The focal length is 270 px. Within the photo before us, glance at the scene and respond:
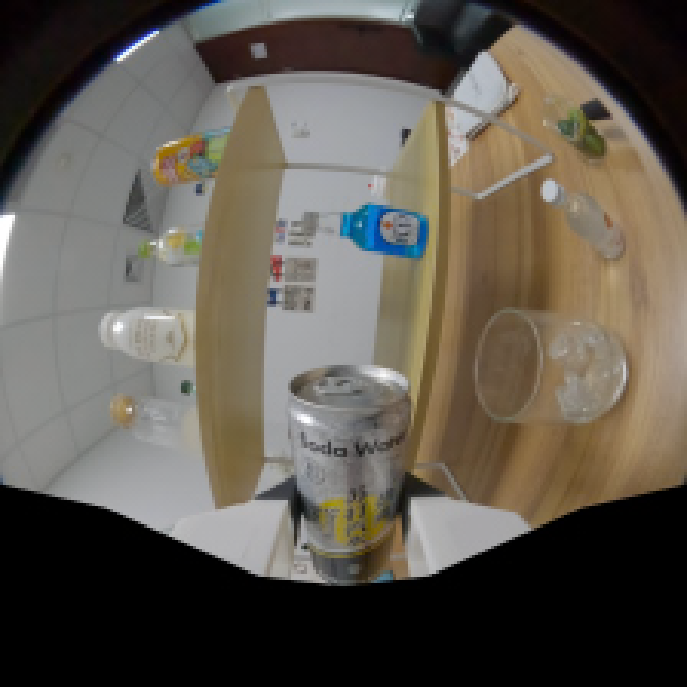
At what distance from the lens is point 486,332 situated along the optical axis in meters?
0.145

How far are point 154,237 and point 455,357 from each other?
97.43 inches

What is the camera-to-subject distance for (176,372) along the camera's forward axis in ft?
6.617

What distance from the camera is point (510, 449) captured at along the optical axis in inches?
10.32

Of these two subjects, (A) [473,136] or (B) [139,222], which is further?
(B) [139,222]

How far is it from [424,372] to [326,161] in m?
2.221

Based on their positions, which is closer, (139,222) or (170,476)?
(170,476)

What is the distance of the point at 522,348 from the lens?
149mm

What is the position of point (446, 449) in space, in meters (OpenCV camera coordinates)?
(0.185, 0.188, 0.434)

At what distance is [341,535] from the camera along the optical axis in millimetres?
89

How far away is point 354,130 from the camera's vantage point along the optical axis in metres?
1.747

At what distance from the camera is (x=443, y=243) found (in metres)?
0.174

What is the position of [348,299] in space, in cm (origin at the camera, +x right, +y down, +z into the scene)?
(3.3, -35.0, 200.2)

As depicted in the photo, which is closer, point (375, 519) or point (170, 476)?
point (375, 519)

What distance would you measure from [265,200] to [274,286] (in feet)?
5.757

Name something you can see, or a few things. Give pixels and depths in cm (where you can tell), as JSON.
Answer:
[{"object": "wooden shelf", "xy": [418, 262], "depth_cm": 21.3}, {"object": "clear glass", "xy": [550, 366]}, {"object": "blue bottle", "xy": [384, 228], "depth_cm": 18.5}, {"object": "small clear bottle", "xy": [584, 222]}, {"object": "silver soda water can", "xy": [348, 461]}, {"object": "wooden table", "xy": [614, 446]}]

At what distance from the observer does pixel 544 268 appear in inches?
8.88

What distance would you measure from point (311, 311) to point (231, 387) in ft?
5.884
